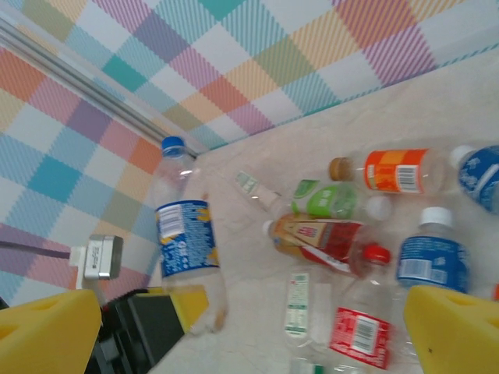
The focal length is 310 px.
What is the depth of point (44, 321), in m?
0.071
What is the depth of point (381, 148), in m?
0.479
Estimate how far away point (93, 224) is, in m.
0.752
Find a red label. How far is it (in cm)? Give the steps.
Pixel: (359, 336)
Edge pixels: (355, 358), (370, 316)
Size in pixels = √((370 − 355)² + (358 − 316)²) = 45 px
Real size ≈ 4.4 cm
Distance from the camera = focal length × real size ÷ size in pixels = 310 × 4.4 ÷ 45 = 30.3 cm
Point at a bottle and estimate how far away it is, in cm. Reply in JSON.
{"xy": [189, 257], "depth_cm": 30.9}
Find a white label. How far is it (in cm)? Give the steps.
Pixel: (297, 308)
Edge pixels: (296, 337), (297, 273)
Size in pixels = √((297 − 296)² + (337 − 273)²) = 64 px
Real size ≈ 7.5 cm
Distance from the camera = focal length × real size ÷ size in pixels = 310 × 7.5 ÷ 64 = 36.3 cm
